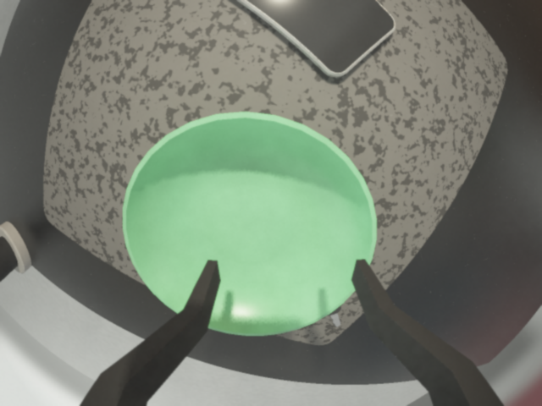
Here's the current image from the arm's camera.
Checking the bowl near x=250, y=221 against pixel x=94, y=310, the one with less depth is the bowl near x=250, y=221.
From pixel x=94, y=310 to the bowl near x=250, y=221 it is 0.293 m.
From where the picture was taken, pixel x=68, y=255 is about 0.196 m away.
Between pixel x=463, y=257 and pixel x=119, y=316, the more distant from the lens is pixel x=119, y=316.
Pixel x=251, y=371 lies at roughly 0.276 m from the camera.
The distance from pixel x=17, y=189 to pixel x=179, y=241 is 0.271 m.
